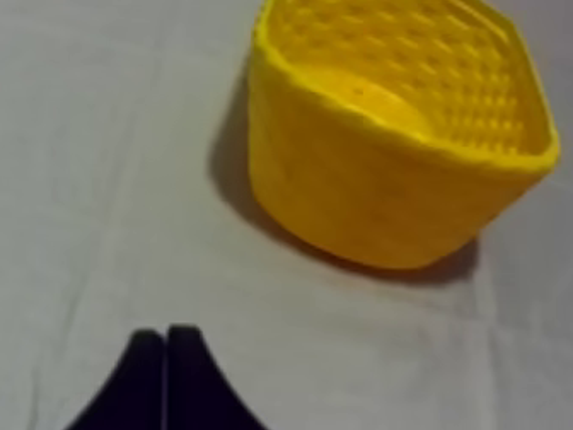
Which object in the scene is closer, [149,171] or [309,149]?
[309,149]

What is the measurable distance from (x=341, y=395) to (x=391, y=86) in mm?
276

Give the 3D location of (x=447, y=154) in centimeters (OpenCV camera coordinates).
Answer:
(7.6, -2.8, 30.4)

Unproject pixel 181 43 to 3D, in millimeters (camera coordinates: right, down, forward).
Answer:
(-77, -129, 481)

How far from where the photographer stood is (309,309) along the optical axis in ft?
1.157

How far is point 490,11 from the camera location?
0.453m

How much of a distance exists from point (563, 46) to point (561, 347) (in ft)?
1.484

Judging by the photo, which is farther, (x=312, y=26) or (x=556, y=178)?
(x=556, y=178)

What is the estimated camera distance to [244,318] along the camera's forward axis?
334 millimetres

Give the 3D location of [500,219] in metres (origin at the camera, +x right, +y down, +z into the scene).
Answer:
(0.158, 0.004, 0.471)

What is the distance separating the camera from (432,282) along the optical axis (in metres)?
0.401

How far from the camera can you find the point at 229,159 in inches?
16.19

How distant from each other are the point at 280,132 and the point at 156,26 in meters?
0.207

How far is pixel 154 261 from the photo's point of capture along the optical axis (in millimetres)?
338

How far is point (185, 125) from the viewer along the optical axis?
0.418 m

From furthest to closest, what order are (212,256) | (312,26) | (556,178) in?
(556,178) → (312,26) → (212,256)

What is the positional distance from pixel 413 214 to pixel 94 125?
196mm

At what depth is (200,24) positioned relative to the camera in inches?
20.01

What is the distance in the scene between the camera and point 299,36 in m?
0.487

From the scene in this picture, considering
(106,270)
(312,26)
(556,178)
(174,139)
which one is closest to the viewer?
(106,270)

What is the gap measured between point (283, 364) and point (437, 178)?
4.63 inches

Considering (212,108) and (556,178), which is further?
(556,178)

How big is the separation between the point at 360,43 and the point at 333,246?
20.0 centimetres
